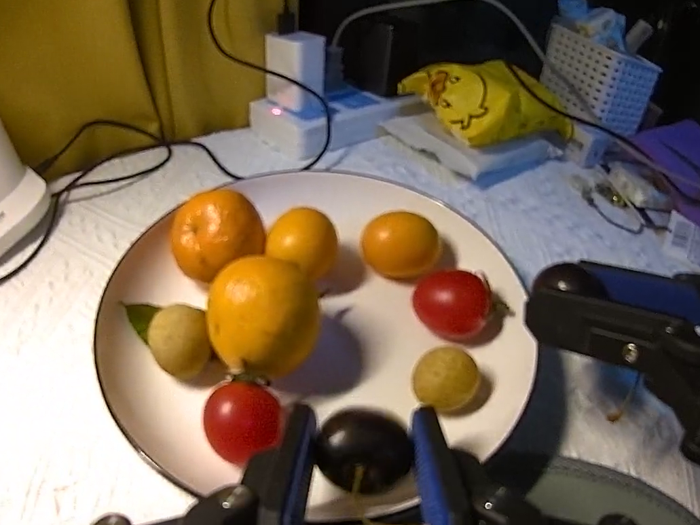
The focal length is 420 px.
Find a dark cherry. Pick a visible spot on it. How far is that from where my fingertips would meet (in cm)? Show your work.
Where the fingertips would meet: at (360, 424), depth ≈ 13.1 cm
Dark cherry: at (362, 452), depth ≈ 10.5 cm
Ahead = object depth − fingertip depth = 10.5 − 13.1 = -2.6 cm
Right of the fingertips ≈ 0.1 cm
Down from the fingertips ≈ 0.1 cm
Total distance = √(ahead² + right² + down²) = √((-2.6)² + 0.1² + 0.1²) = 2.6 cm
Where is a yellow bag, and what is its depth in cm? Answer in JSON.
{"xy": [480, 102], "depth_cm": 26.3}
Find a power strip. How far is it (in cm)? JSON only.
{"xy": [310, 116], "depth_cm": 27.2}
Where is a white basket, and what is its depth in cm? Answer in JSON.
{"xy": [602, 75], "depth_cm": 29.7}
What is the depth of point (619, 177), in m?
0.294
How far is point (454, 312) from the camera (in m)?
0.164
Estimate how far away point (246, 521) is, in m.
0.071
